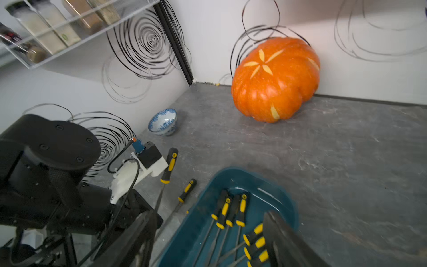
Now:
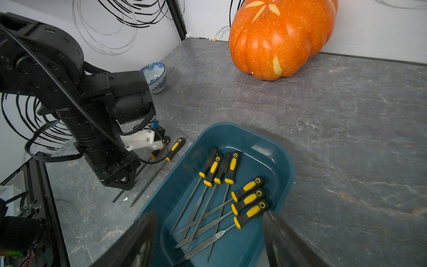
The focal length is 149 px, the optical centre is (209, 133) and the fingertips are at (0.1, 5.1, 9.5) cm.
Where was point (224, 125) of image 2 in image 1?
[232, 169]
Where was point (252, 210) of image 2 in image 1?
[264, 254]
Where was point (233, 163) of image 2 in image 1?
[243, 204]
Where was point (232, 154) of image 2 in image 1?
[242, 195]
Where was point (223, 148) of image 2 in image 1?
[232, 189]
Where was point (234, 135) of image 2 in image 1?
[242, 178]
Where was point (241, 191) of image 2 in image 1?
[252, 234]
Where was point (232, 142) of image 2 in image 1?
[240, 184]
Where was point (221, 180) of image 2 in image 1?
[232, 222]
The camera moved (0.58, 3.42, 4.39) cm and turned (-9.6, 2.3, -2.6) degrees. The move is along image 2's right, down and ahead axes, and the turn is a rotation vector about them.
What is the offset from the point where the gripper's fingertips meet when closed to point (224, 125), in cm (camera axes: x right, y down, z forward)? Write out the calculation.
In image 1: (232, 169)
Lens distortion: small, but non-square pixels can throw off triangulation
Estimated depth: about 28.5 cm
Right of the camera: about 3.0 cm
Down from the camera: about -1.4 cm
From the fingertips = (right, down, depth) - fingertips = (3.0, -1.4, 28.5) - (0.1, 5.1, 9.5) = (2.9, -6.5, 19.0) cm
Between the fingers? no
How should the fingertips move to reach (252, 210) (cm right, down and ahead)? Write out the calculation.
In image 1: (264, 254)
Lens distortion: small
Without the rotation = (264, 254) rotated by (9.6, -2.3, 2.6) degrees = (247, 218)
Parallax in y = 218 - 210 = 8 px, too small to triangulate
Estimated depth: about 23.5 cm
Right of the camera: about 6.8 cm
Down from the camera: about 11.4 cm
From the fingertips = (right, down, depth) - fingertips = (6.8, 11.4, 23.5) - (0.1, 5.1, 9.5) = (6.7, 6.3, 14.0) cm
Between the fingers? no
